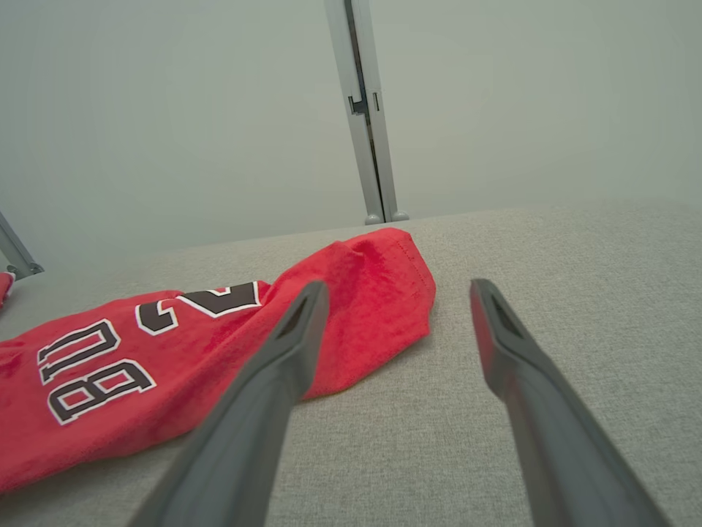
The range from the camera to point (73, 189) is 937 millimetres.
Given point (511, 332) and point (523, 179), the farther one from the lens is point (523, 179).
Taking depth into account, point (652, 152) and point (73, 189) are 1351 millimetres apart.
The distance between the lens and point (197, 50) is 742 millimetres.
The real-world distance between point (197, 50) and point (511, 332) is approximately 866 millimetres.
